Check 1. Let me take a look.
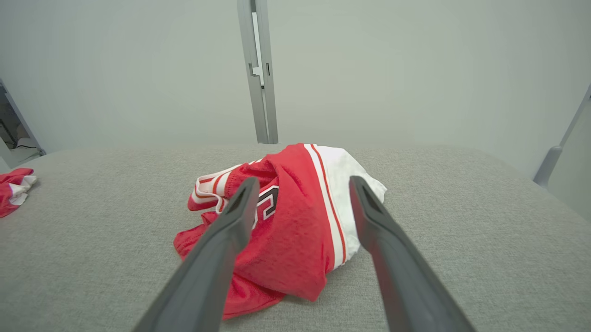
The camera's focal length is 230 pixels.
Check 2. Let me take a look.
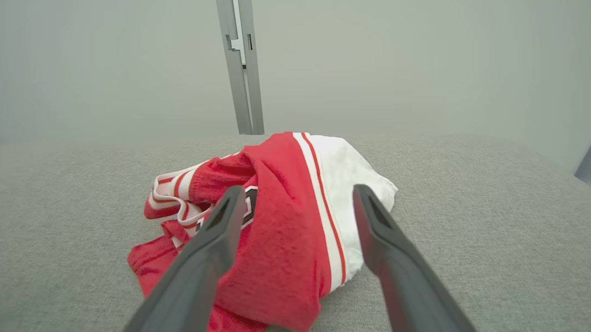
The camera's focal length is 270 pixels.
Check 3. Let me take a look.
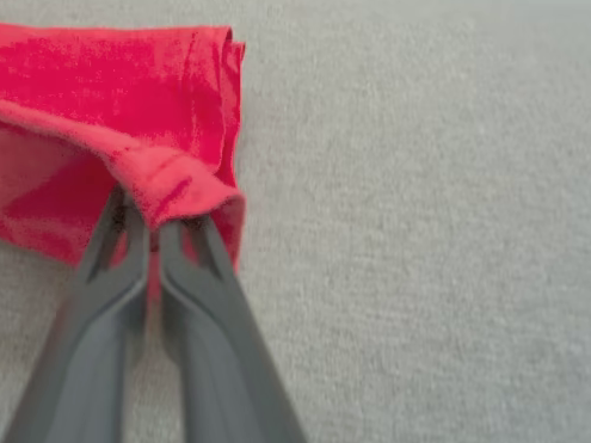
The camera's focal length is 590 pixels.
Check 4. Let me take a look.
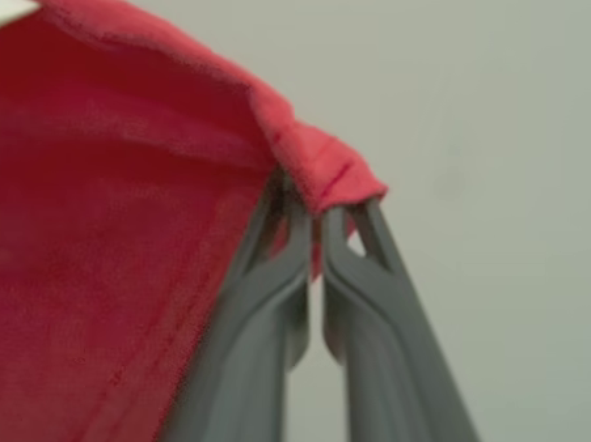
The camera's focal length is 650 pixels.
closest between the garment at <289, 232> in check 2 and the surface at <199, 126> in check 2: The garment at <289, 232> in check 2
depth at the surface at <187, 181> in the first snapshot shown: 36.3 cm
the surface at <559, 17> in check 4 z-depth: 42.6 cm
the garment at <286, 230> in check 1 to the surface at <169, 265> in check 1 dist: 14.3 cm
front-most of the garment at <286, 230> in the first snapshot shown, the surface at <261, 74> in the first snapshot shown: The garment at <286, 230> in the first snapshot shown
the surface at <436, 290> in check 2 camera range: 6.4 cm
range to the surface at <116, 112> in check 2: 79.6 cm
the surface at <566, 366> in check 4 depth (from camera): 47.5 cm
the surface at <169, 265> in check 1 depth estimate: 23.2 cm
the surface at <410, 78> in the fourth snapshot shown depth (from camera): 43.5 cm
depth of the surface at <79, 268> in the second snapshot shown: 23.0 cm
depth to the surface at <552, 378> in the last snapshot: 47.7 cm
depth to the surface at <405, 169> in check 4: 44.7 cm
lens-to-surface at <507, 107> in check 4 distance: 43.9 cm
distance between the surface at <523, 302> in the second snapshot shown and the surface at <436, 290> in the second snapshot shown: 20.5 cm
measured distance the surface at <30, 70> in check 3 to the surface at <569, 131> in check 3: 26.5 cm
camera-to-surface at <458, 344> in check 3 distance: 22.3 cm
